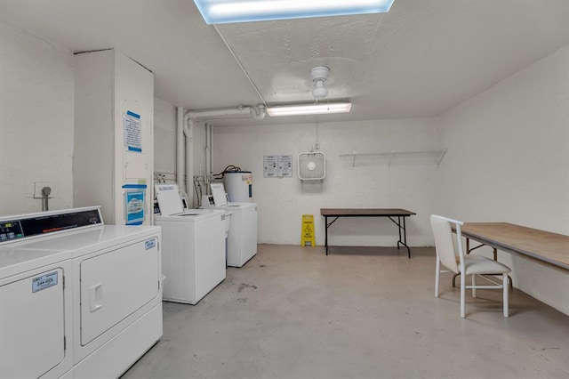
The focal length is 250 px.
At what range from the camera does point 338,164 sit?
4.70 metres

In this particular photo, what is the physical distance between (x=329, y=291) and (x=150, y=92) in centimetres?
286

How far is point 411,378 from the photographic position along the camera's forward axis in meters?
1.53

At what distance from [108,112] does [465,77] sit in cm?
365

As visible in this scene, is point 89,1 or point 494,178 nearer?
point 89,1

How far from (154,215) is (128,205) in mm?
424

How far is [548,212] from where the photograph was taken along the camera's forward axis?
237 cm

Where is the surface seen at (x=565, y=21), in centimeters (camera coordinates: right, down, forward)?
(208, -124, 182)

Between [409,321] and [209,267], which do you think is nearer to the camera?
[409,321]

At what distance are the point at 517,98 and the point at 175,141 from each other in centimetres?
428

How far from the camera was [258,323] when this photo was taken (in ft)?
7.06

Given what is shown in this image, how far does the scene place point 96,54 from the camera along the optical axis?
2.12 metres

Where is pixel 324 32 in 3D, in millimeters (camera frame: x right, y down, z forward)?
(300, -1189, 1867)

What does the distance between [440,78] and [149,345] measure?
149 inches

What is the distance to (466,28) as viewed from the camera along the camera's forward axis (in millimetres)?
1862

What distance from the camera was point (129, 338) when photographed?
161 centimetres

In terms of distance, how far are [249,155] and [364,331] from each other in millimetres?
3706

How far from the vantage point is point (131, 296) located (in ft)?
5.29

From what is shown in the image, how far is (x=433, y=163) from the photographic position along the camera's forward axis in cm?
449

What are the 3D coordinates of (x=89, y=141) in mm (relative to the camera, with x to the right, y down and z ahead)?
(-1697, -414, 2143)

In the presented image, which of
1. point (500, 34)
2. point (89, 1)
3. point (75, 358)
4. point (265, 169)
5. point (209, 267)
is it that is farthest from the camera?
point (265, 169)

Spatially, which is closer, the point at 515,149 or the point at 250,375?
the point at 250,375

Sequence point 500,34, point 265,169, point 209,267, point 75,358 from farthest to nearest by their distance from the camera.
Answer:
point 265,169 → point 209,267 → point 500,34 → point 75,358
